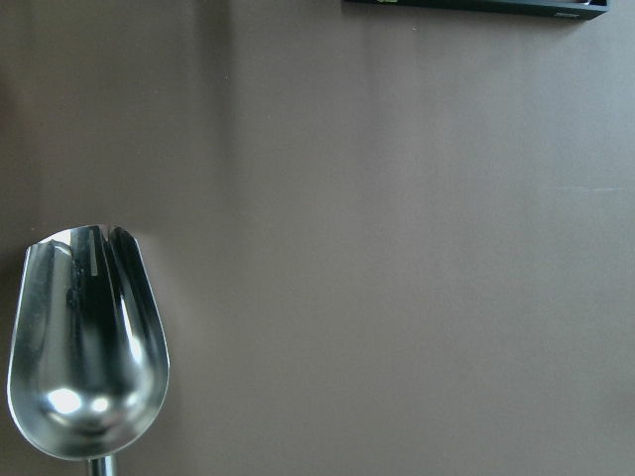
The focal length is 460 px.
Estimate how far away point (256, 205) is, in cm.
33.9
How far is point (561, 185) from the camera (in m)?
0.37
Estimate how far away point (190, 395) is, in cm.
33.4
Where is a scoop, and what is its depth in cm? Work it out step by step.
Location: (89, 362)
Endpoints: (12, 341), (167, 357)
Size in pixels = √((167 - 12)² + (357 - 341)²) = 156 px
True size ≈ 9.5 cm
Depth = focal length · true size / size in pixels = 460 · 9.5 / 156 = 28.0 cm
